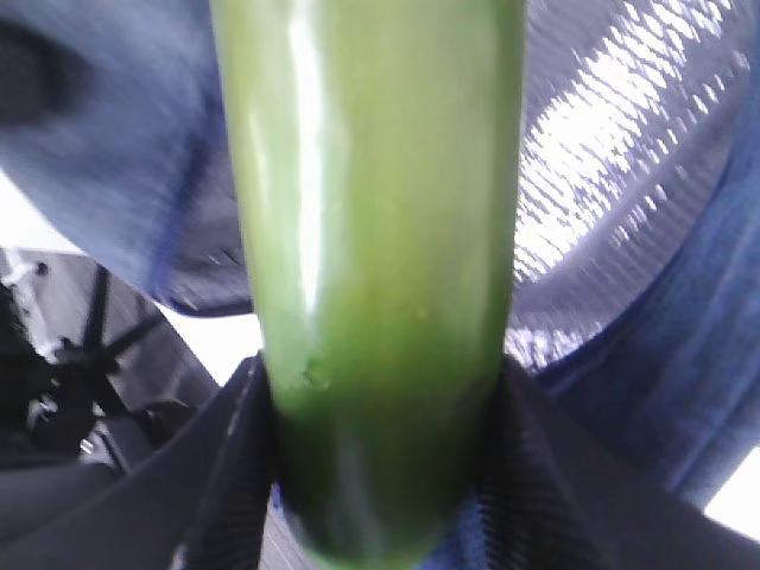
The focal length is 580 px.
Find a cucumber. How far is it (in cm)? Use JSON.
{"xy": [373, 109], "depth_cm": 7.3}
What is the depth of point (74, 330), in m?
2.17
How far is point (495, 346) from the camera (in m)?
0.10
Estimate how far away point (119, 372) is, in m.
1.94
